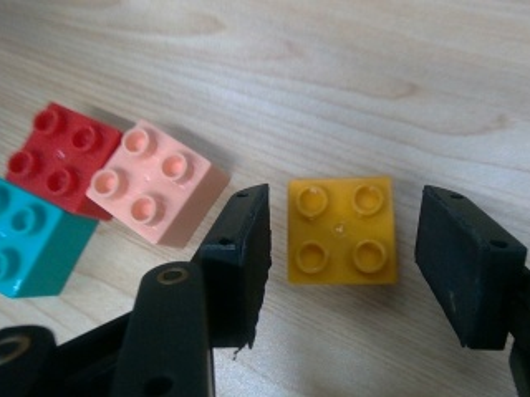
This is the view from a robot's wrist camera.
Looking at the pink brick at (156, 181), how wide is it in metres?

0.036 meters

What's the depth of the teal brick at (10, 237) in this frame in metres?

0.118 meters

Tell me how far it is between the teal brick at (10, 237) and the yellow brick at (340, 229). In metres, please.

0.109 meters

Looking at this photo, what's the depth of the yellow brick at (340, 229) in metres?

0.118 meters

